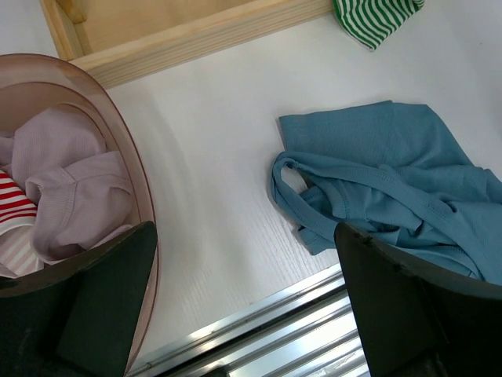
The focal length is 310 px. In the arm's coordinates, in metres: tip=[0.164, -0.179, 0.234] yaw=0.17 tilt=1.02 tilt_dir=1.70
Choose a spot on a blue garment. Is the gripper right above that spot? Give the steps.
Blue garment: at (386, 170)
Going straight down, the gripper lands at: (238, 236)
Gap right in the picture ≈ 0.170 m
Gap up in the picture ≈ 0.076 m
Picture right, in the arm's axes = (cos(yaw), sin(yaw)) = (cos(0.17), sin(0.17)) = (0.986, 0.169)
Picture up, in the arm's axes = (-sin(yaw), cos(yaw)) = (-0.169, 0.986)
Move = gap right * picture right + gap up * picture up = 0.170 * (0.986, 0.169) + 0.076 * (-0.169, 0.986) = (0.155, 0.104) m
Goal = tip + move = (0.164, -0.179) + (0.155, 0.104) = (0.319, -0.075) m
Length of the move = sqrt(0.155^2 + 0.104^2) = 0.187 m
Lined up (within 0.02 m)? 0.187 >= 0.02, so no
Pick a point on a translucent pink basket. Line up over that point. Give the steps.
Translucent pink basket: at (37, 82)
Going straight down, the gripper lands at: (238, 236)
Gap right in the picture ≈ -0.200 m
Gap up in the picture ≈ 0.144 m
Picture right, in the arm's axes = (cos(yaw), sin(yaw)) = (cos(0.17), sin(0.17)) = (0.986, 0.169)
Picture up, in the arm's axes = (-sin(yaw), cos(yaw)) = (-0.169, 0.986)
Move = gap right * picture right + gap up * picture up = -0.200 * (0.986, 0.169) + 0.144 * (-0.169, 0.986) = (-0.222, 0.108) m
Goal = tip + move = (0.164, -0.179) + (-0.222, 0.108) = (-0.058, -0.071) m
Length of the move = sqrt((-0.222)^2 + 0.108^2) = 0.247 m
Lined up before moving (within 0.02 m)? 0.247 >= 0.02, so no
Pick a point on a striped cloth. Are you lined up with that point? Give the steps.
Striped cloth: at (370, 20)
Going straight down, the gripper lands at: (238, 236)
Gap right in the picture ≈ 0.175 m
Gap up in the picture ≈ 0.293 m
Picture right, in the arm's axes = (cos(yaw), sin(yaw)) = (cos(0.17), sin(0.17)) = (0.986, 0.169)
Picture up, in the arm's axes = (-sin(yaw), cos(yaw)) = (-0.169, 0.986)
Move = gap right * picture right + gap up * picture up = 0.175 * (0.986, 0.169) + 0.293 * (-0.169, 0.986) = (0.123, 0.318) m
Goal = tip + move = (0.164, -0.179) + (0.123, 0.318) = (0.287, 0.139) m
Length of the move = sqrt(0.123^2 + 0.318^2) = 0.341 m
Lined up (within 0.02 m)? 0.341 >= 0.02, so no
